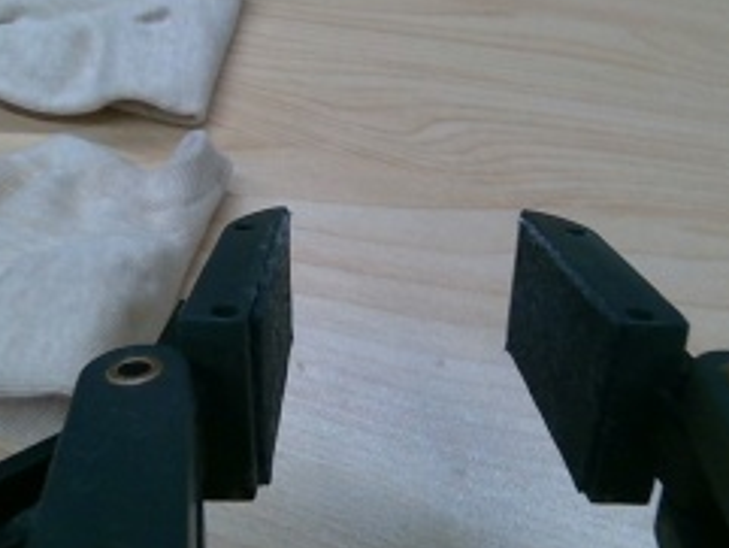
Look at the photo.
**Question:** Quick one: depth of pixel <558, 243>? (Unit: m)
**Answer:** Around 0.091m

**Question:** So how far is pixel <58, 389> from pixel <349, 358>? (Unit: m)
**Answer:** Around 0.067m

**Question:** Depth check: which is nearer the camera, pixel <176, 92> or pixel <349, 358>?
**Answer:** Pixel <349, 358>

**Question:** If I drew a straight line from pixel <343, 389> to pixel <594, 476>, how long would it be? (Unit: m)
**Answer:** Around 0.083m

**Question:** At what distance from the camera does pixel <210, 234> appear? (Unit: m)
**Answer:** Around 0.182m

